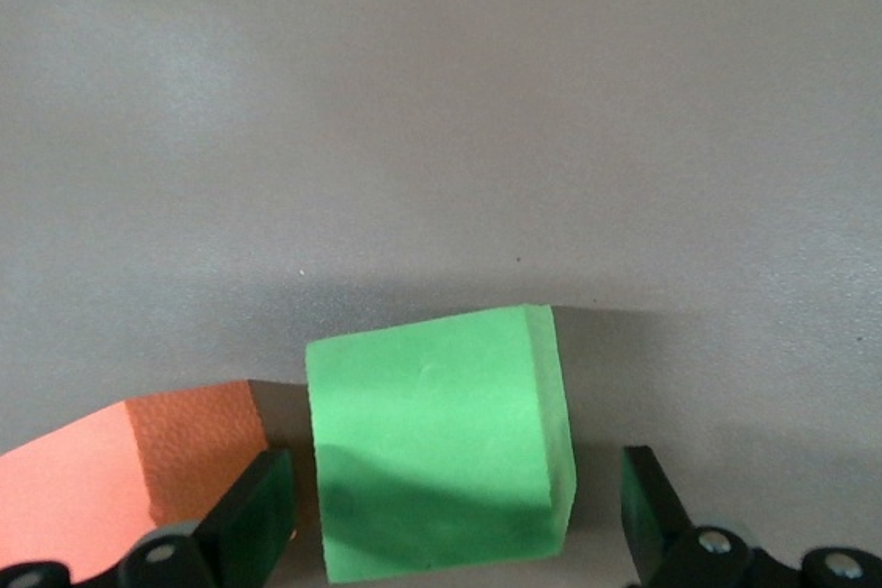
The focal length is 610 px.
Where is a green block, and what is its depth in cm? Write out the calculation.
Location: (447, 468)
Edge pixels: (425, 323), (457, 565)
Apparent size = √((457 − 425)² + (565 − 323)²) = 244 px
True size ≈ 5.7 cm
Depth = focal length × true size ÷ apparent size = 610 × 5.7 ÷ 244 = 14.2 cm
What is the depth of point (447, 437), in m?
0.144
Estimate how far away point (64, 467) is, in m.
0.169
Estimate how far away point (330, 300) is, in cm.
22.1
